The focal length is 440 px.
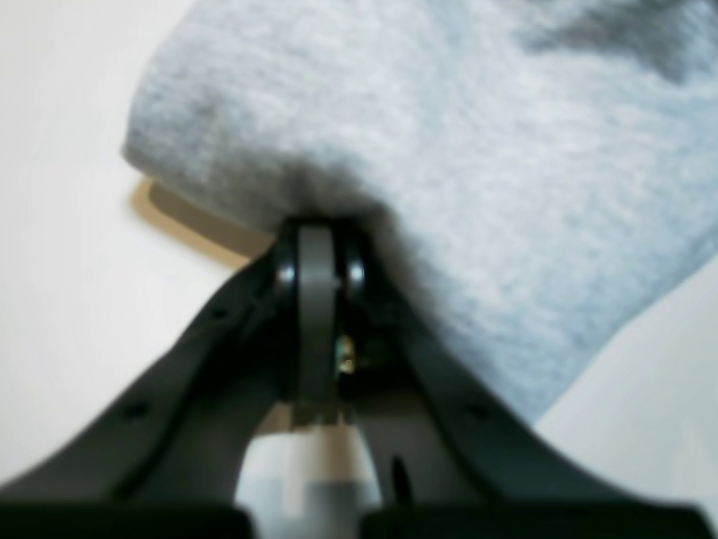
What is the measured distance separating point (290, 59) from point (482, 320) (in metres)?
0.074

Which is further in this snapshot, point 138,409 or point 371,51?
point 371,51

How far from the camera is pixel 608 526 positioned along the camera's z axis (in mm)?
43

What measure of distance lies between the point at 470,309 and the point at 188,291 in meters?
0.072

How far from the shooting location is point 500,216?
0.109 m

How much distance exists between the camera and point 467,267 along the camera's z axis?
10.4 cm

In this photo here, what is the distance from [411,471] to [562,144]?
88 millimetres

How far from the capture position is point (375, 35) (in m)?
0.099

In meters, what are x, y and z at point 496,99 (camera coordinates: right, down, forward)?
(0.034, -0.043, 0.114)

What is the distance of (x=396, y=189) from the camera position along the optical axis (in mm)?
99

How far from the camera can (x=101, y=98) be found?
118 mm

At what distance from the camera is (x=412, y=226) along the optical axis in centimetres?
10.0

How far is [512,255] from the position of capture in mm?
108

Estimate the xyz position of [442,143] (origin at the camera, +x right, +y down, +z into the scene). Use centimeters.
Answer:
(1.9, -3.0, 10.6)

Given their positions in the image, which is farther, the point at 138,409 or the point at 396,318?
the point at 396,318

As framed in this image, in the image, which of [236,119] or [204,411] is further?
[236,119]

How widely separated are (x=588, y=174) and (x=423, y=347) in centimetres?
6.9

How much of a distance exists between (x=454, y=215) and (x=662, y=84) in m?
0.068

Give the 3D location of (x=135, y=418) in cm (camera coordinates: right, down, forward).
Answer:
(-3.2, 2.1, 5.9)

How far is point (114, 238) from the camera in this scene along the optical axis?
0.113 metres

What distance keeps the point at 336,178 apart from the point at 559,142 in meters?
0.060
